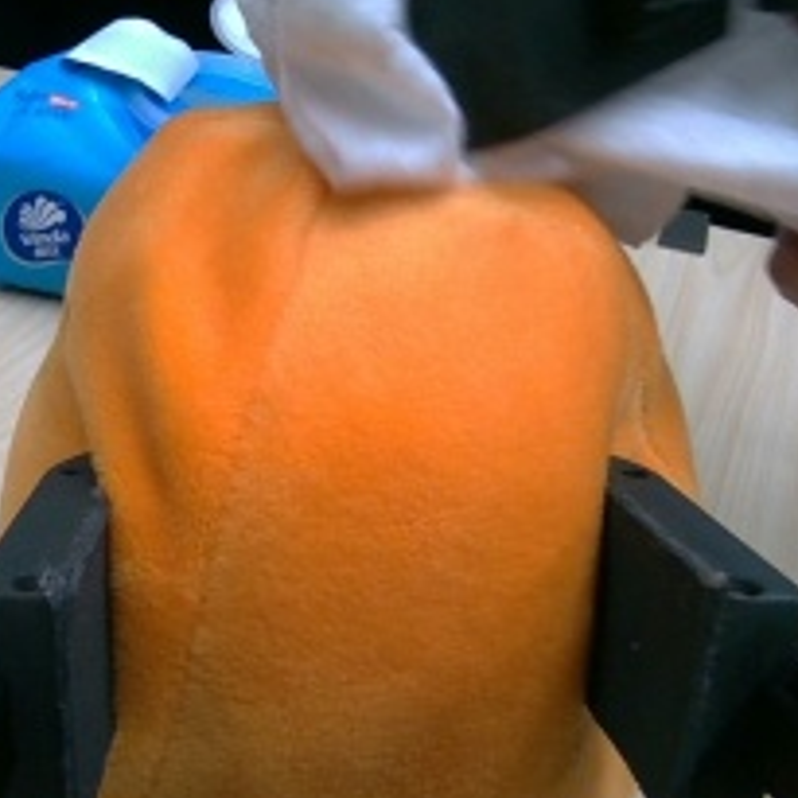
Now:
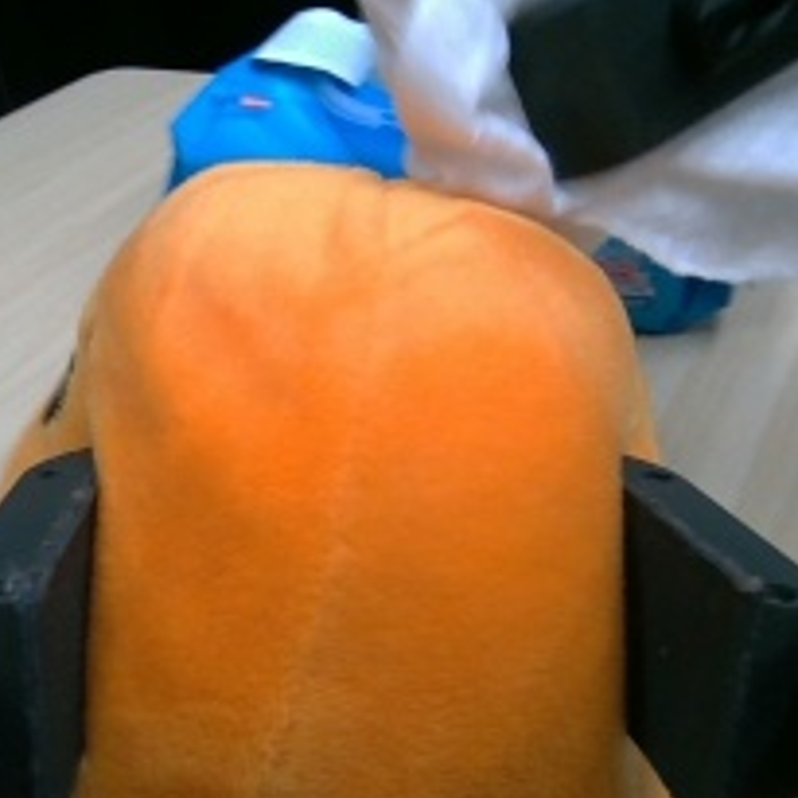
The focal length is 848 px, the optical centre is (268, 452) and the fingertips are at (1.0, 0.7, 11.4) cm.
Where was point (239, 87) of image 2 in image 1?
[47, 85]
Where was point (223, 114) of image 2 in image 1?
[28, 111]
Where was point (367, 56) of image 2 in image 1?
[180, 71]
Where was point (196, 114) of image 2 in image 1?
out of view
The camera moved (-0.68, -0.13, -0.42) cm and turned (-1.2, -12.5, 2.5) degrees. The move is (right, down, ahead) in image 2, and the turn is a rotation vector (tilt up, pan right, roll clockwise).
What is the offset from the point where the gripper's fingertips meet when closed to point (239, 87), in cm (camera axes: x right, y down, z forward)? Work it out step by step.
Match in image 1: (47, 85)
Lens distortion: small
Corrected for the turn = (47, 85) rotated by (1.2, 12.5, -2.5) degrees = (220, 82)
Parallax in x = 220 - 239 = -19 px
Pixels from centre = 220 - 268 = -48 px
Depth = (focal length * move right - pixels from centre * move ahead) / parallax = (848 * (-0.68) - (-48) * (-0.42)) / (-19) = (-576.64 - 20.16) / (-19) = -596.8 / (-19) = 31.4 cm
Right of the camera = (x - centre x) * depth / focal length = (239 - 268) * 31.4 / 848 = -1.1 cm
Down from the camera = (y - centre y) * depth / focal length = (87 - 452) * 31.4 / 848 = -13.5 cm
From the fingertips = (right, down, depth) - fingertips = (-1.1, -13.5, 31.4) - (1.0, 0.7, 11.4) = (-2.1, -14.2, 20.0) cm
Is that point where the fingertips would close? no
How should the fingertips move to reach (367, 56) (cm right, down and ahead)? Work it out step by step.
Match in image 1: (180, 71)
Lens distortion: small, but there's too little parallax to triangulate reliably
Depth by eye: about 32.6 cm
Right of the camera = (x - centre x) * depth / focal length = (367 - 268) * 32.6 / 848 = 3.8 cm
Down from the camera = (y - centre y) * depth / focal length = (56 - 452) * 32.6 / 848 = -15.2 cm
From the fingertips = (right, down, depth) - fingertips = (3.8, -15.2, 32.6) - (1.0, 0.7, 11.4) = (2.8, -15.9, 21.2) cm
Is that point where the fingertips would close? no
